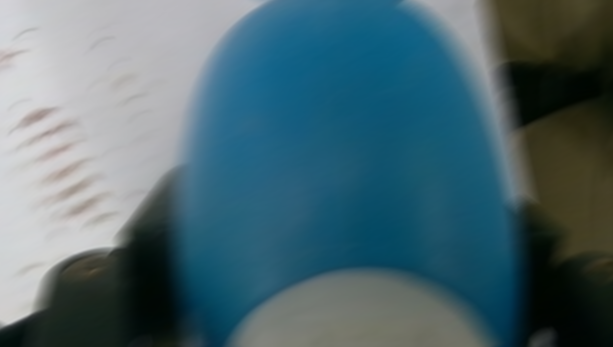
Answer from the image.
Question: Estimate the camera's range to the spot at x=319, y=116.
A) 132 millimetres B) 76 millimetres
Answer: B)

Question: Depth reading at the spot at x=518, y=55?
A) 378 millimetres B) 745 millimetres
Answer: A)

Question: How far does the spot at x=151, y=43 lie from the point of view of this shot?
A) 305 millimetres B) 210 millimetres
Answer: B)

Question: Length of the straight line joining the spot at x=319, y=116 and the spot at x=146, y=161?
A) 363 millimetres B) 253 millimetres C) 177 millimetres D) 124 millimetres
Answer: C)

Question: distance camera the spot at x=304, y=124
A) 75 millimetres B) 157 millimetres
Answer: A)

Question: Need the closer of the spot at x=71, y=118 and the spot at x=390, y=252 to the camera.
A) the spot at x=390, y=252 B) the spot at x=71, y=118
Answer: A)

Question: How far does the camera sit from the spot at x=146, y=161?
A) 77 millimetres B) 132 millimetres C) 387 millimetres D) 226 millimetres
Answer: D)

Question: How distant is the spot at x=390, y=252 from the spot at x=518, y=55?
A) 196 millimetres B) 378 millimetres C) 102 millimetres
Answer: B)

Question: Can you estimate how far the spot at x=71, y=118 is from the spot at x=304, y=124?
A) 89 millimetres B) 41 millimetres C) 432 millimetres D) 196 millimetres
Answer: D)

